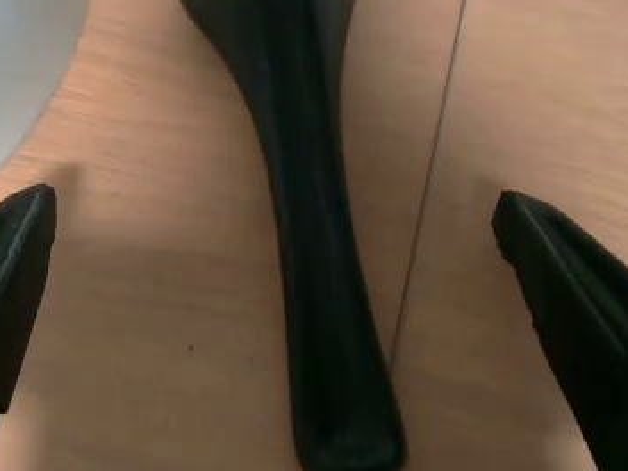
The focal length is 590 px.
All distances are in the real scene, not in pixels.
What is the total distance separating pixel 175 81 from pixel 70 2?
0.130 feet

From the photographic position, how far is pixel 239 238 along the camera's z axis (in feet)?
0.48

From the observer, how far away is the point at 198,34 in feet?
0.53

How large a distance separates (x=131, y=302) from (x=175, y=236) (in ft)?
0.07

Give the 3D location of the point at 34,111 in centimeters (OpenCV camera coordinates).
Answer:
(-7.9, -3.5, 15.5)

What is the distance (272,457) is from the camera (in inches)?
5.37

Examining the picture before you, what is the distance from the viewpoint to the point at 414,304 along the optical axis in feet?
0.49

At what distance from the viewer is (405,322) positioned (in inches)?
5.78

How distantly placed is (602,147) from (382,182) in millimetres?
57

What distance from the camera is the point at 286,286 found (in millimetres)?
140

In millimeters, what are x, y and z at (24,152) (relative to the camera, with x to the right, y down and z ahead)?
(-80, -23, 150)

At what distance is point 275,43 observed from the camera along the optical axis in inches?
5.82

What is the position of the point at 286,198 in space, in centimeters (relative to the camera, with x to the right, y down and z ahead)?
(-0.7, -0.9, 14.1)

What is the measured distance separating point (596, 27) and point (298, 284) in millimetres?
109

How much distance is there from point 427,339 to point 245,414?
47 millimetres

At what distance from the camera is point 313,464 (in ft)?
0.43

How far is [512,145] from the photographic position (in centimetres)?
15.8
